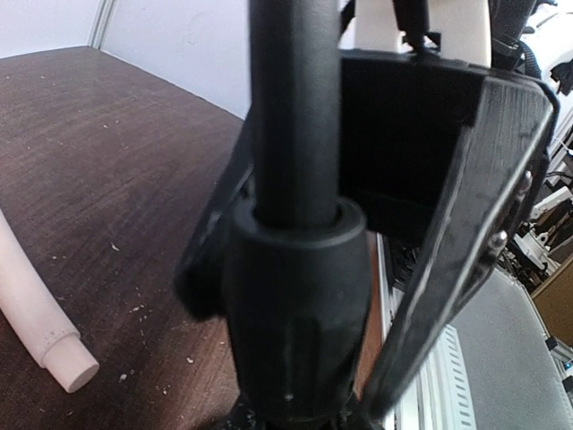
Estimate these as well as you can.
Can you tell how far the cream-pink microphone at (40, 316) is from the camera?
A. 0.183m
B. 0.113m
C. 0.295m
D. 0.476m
B.

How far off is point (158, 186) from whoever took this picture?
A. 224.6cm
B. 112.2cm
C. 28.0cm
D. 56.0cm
C.

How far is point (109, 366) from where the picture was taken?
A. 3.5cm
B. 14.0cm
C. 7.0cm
B.

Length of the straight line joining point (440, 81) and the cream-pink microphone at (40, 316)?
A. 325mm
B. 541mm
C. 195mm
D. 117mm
C.

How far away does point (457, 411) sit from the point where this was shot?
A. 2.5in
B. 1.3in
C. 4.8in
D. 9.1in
D.

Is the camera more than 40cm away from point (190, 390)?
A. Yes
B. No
B.

